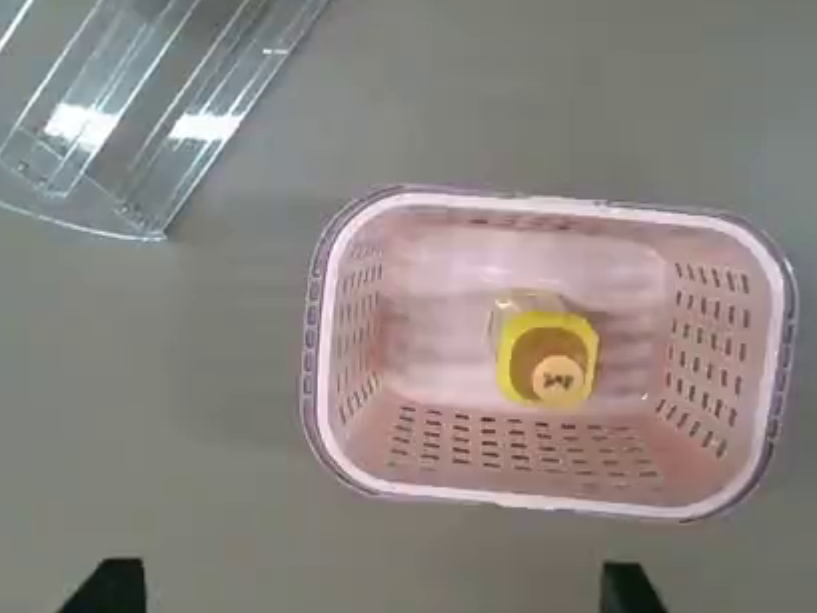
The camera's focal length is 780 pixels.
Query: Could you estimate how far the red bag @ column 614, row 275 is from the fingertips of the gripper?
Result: red bag not visible
